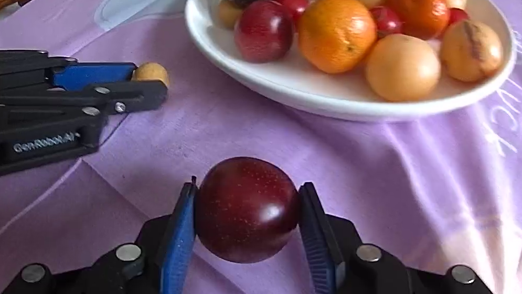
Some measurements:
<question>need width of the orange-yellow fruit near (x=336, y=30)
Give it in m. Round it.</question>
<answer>~0.04 m.</answer>
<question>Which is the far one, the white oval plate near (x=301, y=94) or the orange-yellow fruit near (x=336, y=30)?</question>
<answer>The orange-yellow fruit.</answer>
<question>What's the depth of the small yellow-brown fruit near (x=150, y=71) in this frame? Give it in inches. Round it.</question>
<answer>~8 in.</answer>
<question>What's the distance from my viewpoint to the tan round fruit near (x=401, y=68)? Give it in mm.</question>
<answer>~161 mm.</answer>
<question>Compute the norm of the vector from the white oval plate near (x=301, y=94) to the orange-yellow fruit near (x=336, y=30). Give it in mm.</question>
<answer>~51 mm.</answer>
